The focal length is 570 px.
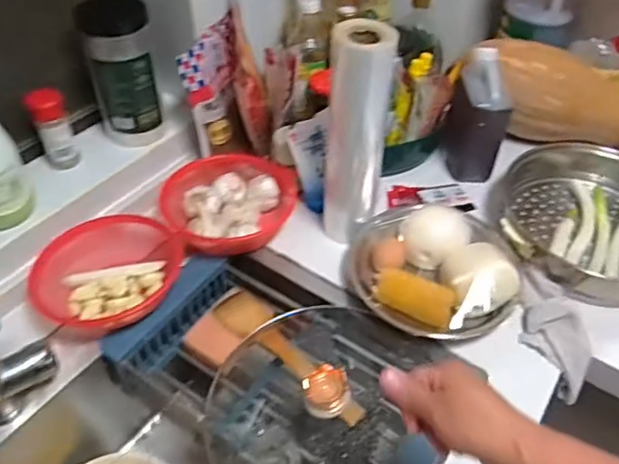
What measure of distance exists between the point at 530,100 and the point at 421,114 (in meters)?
0.18

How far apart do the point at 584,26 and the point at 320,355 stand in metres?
0.71

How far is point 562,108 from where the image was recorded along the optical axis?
0.86 m

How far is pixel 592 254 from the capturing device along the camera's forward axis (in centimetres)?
77.4

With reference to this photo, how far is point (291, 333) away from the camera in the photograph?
803 mm

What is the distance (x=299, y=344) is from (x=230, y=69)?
15.64 inches

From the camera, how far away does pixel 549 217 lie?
0.83 metres

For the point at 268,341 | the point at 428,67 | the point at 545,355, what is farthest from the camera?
the point at 428,67

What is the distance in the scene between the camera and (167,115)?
0.83m

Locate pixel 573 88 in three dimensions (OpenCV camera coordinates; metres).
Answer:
(0.409, -0.223, 0.856)

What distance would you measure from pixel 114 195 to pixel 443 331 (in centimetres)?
47.0

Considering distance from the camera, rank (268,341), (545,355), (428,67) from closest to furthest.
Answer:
(545,355), (268,341), (428,67)

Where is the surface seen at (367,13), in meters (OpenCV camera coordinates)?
(0.095, -0.358, 0.919)

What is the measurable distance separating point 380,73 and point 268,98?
0.890 feet

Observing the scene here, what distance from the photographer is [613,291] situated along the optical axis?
2.299 ft

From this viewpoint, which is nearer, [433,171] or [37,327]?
[37,327]

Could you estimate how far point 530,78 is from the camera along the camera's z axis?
85.8cm

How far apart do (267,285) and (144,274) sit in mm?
156

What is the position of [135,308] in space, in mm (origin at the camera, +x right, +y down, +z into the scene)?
(-208, 91, 704)

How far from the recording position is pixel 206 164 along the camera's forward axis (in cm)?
81.9

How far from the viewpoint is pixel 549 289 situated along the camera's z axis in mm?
706

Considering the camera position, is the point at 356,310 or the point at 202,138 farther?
the point at 202,138
